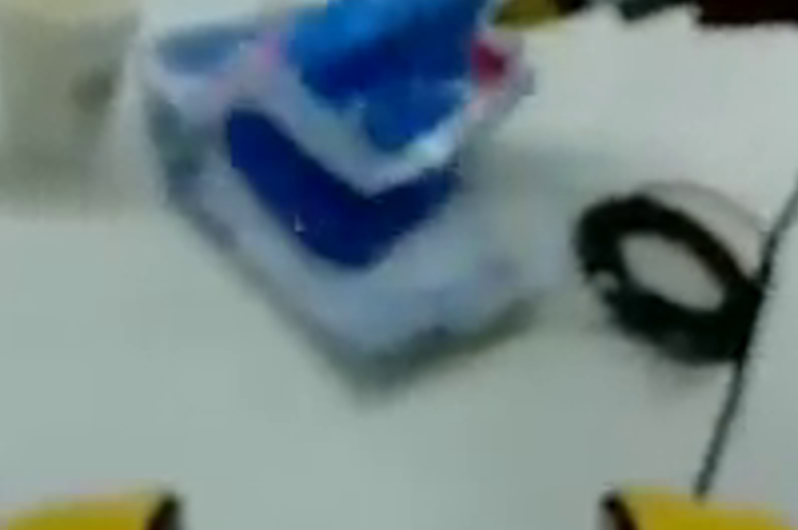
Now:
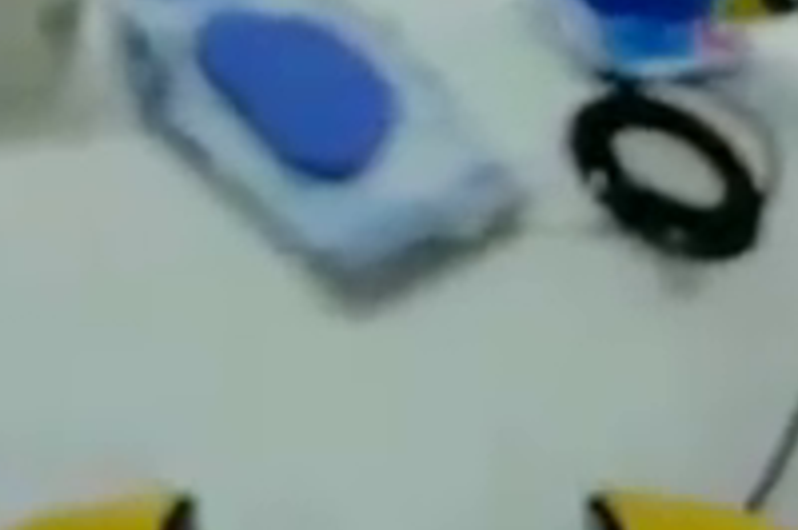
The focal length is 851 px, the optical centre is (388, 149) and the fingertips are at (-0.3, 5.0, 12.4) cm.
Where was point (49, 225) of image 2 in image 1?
[74, 289]
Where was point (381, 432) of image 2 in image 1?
[383, 508]
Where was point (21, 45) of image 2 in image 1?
[55, 112]
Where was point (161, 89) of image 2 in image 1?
[189, 167]
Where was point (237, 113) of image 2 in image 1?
[260, 194]
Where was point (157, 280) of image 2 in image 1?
[176, 351]
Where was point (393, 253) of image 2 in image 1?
[404, 341]
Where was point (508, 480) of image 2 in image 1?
out of view
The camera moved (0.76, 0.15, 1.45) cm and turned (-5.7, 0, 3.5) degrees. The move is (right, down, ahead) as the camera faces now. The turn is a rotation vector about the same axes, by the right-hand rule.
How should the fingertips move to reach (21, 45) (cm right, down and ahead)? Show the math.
Same point in image 1: (55, 112)
Lens distortion: too large to triangulate
Depth by eye ≈ 31.9 cm
Right of the camera ≈ -14.8 cm
Down from the camera ≈ -4.2 cm
Offset = (right, down, depth) - fingertips = (-14.8, -4.2, 31.9) - (-0.3, 5.0, 12.4) = (-14.5, -9.2, 19.5) cm
Between the fingers? no
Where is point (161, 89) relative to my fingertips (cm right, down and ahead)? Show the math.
Same point in image 1: (189, 167)
Lens distortion: small
Corrected for the turn = (189, 167) rotated by (5.7, 0, -3.5) degrees = (187, 94)
Parallax in x = 187 - 161 = 26 px
Pixels from centre = 187 - 388 = -201 px
Depth = (focal length * move right - pixels from centre * move ahead) / parallax = (851 * 0.76 - (-201) * 1.45) / 26 = (646.76 - (-291.45)) / 26 = 938.21 / 26 = 36.1 cm
Right of the camera ≈ -9.9 cm
Down from the camera ≈ -2.6 cm
Offset = (right, down, depth) - fingertips = (-9.9, -2.6, 36.1) - (-0.3, 5.0, 12.4) = (-9.6, -7.6, 23.7) cm
Between the fingers? no
